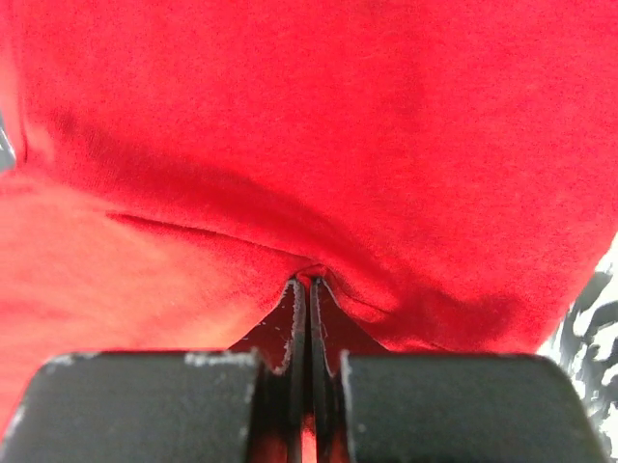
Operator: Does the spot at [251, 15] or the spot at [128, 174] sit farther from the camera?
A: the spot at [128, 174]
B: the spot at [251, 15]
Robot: A
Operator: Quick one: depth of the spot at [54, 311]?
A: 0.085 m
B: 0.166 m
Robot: B
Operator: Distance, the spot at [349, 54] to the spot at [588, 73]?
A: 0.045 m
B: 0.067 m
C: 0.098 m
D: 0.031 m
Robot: B
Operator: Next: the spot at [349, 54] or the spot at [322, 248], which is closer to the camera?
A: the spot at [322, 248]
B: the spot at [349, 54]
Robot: B
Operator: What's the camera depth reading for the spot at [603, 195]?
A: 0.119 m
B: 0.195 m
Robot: A
